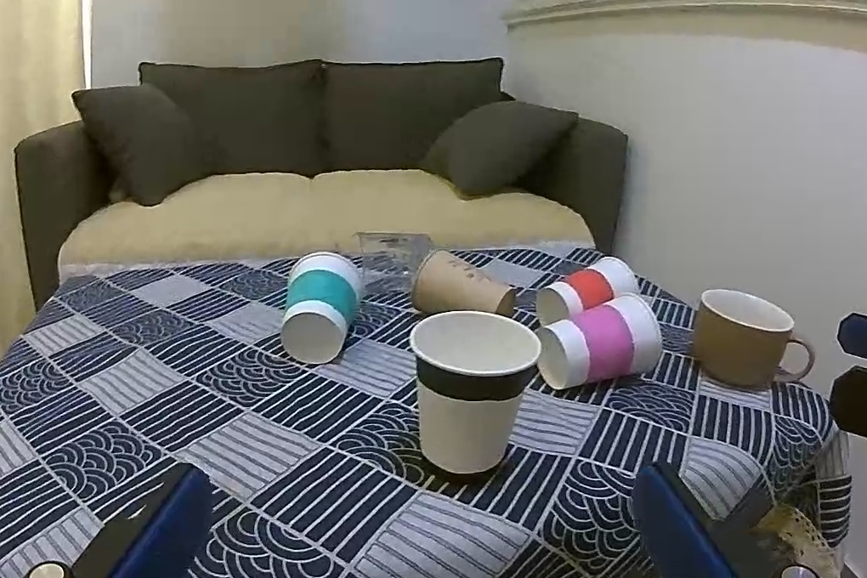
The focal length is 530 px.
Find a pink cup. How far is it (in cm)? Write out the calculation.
Pixel: (614, 338)
Opposite edges: (591, 308), (605, 379)
Span in pixels = √((605 - 591)² + (379 - 308)²) = 72 px
Physical span ≈ 5.9 cm
Depth = focal length × physical span / span in pixels = 530 × 5.9 / 72 = 43.4 cm
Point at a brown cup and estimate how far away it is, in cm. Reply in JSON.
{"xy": [741, 338], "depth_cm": 40.8}
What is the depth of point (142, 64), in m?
1.194
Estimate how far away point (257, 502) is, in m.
0.286
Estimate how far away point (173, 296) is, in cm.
55.5
